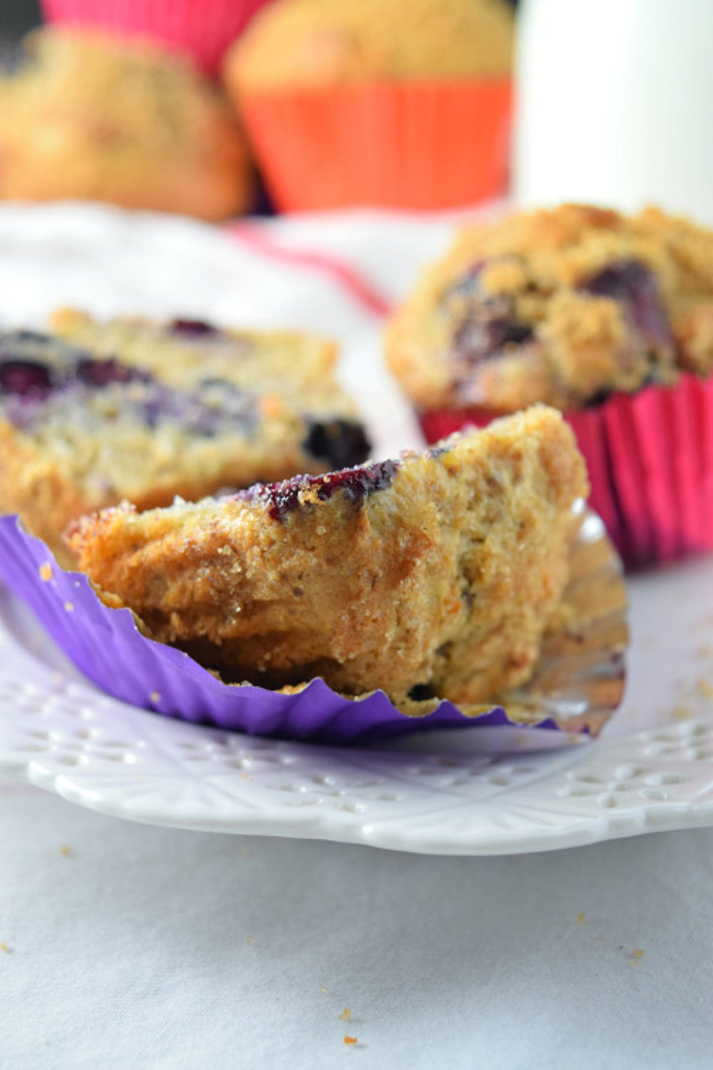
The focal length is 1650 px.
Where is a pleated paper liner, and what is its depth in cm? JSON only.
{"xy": [382, 144], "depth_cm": 43.0}
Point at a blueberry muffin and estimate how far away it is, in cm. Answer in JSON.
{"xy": [362, 569], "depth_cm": 20.4}
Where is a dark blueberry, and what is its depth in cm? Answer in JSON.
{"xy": [324, 487], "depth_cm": 20.2}
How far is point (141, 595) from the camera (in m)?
0.211
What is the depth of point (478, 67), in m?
0.421
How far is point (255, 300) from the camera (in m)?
0.368
